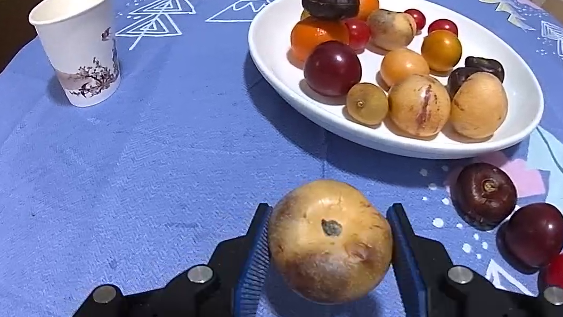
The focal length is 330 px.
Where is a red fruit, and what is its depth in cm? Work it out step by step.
Location: (332, 68)
Edges: (311, 88), (353, 50)
Apparent size = √((353 − 311)² + (88 − 50)²) = 57 px
Real size ≈ 3.9 cm
Distance = focal length × real size / apparent size = 330 × 3.9 / 57 = 22.6 cm
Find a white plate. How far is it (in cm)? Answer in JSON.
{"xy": [270, 30], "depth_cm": 27.3}
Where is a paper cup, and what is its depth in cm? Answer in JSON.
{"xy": [72, 22], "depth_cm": 16.0}
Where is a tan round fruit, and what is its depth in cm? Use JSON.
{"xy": [329, 238], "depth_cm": 9.8}
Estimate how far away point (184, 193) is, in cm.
17.5
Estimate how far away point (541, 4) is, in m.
1.216
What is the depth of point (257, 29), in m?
0.253
